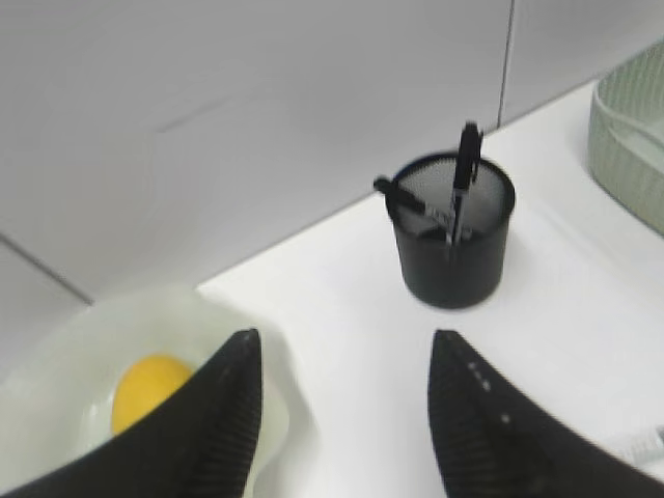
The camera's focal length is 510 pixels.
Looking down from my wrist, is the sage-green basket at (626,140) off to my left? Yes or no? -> No
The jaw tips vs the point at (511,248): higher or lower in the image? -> Lower
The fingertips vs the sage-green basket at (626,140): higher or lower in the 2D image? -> Lower
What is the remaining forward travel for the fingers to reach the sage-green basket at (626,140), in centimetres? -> Approximately 26.1 centimetres
